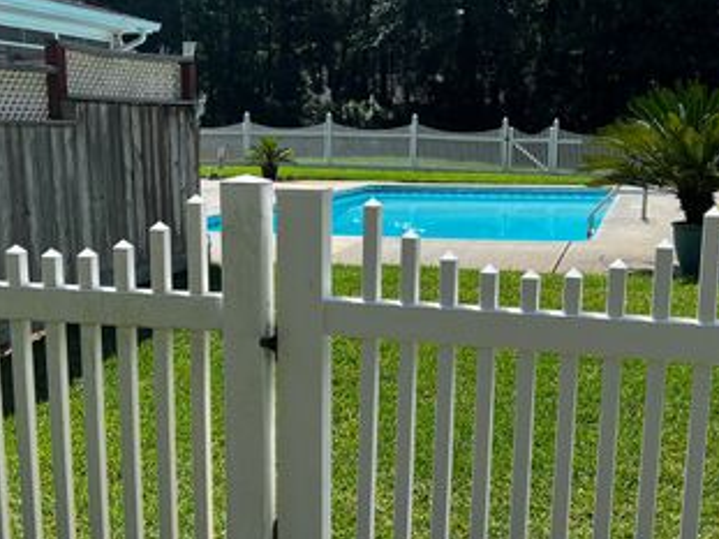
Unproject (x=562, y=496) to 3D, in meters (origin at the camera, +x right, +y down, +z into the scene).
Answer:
(0.50, 0.56, 2.72)

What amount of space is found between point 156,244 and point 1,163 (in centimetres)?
466

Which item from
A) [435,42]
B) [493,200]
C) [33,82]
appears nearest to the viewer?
[33,82]

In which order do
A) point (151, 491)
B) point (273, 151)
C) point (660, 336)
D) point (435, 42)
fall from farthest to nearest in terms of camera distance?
point (435, 42)
point (273, 151)
point (151, 491)
point (660, 336)

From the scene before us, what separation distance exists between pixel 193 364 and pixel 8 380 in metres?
4.09

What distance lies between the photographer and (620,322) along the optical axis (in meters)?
2.58

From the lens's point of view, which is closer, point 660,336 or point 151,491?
point 660,336

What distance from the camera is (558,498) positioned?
2.74 metres

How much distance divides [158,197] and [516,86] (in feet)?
94.3

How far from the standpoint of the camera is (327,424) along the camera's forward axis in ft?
9.50

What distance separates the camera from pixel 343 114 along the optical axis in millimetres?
38896

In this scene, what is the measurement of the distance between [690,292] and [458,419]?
168 inches

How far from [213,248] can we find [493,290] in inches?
379

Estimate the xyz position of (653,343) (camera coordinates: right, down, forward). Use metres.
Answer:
(0.68, 0.17, 2.58)

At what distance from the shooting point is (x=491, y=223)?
19.1m

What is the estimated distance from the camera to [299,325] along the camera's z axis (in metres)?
2.88

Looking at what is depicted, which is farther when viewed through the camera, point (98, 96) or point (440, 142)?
point (440, 142)

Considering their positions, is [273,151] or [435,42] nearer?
[273,151]

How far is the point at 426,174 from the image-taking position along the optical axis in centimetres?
2716

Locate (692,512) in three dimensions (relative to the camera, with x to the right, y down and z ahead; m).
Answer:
(0.79, 0.58, 2.62)

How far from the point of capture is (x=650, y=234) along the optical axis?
13161 mm

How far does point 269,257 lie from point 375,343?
352 mm

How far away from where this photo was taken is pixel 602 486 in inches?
105
